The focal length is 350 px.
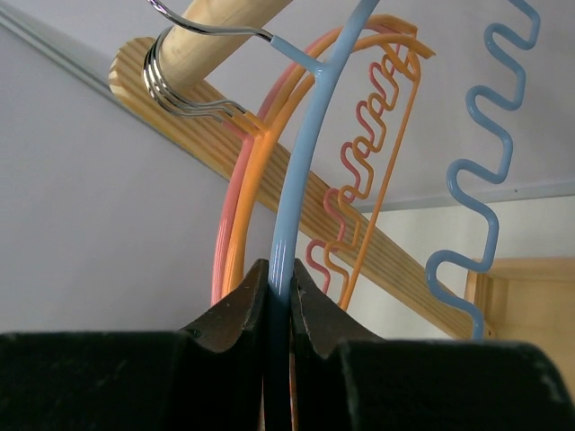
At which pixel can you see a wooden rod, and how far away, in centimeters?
[216, 22], 15.4 centimeters

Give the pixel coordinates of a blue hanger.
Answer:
[301, 171]

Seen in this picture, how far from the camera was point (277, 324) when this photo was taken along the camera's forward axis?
0.107m

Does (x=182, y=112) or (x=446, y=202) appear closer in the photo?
(x=182, y=112)

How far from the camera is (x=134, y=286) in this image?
0.817 m

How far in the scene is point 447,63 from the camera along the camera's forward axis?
451mm

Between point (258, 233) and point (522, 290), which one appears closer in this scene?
point (522, 290)

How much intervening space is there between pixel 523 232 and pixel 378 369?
65.0 centimetres

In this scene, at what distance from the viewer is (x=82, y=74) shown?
2.467 feet

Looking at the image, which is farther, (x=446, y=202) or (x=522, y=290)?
(x=446, y=202)

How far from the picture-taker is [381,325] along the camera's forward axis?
0.667 metres

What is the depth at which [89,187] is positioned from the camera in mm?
763

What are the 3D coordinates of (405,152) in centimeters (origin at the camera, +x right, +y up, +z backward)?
(21.5, 12.0, -63.7)

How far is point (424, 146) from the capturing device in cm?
60.7

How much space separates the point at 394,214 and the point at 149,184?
58.0 centimetres

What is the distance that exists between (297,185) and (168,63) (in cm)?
12.2

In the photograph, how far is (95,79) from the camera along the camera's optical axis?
770 mm

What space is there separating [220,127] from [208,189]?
72.9 cm

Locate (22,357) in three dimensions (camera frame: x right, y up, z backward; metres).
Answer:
(-0.025, -0.013, -0.032)
